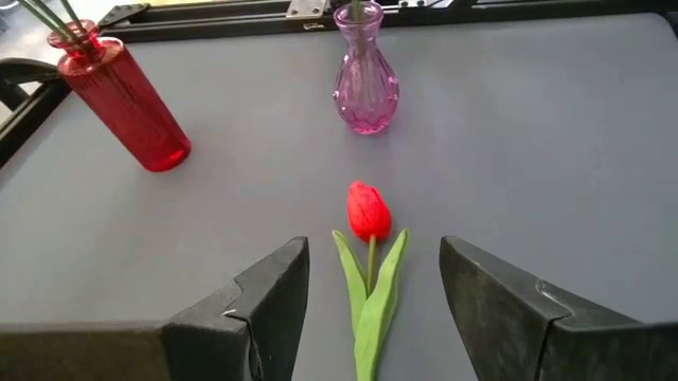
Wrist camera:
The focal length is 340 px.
Query: If the red vase located at (100, 70) shifted slightly right in the frame, would the horizontal distance between the red vase located at (100, 70) and the purple vase located at (366, 94) shrink?
Result: Yes.
Query: Using pixel coordinates with the origin at the top-left corner, does the purple vase located at (366, 94) have a smaller x value than the red vase located at (100, 70)?
Result: No.
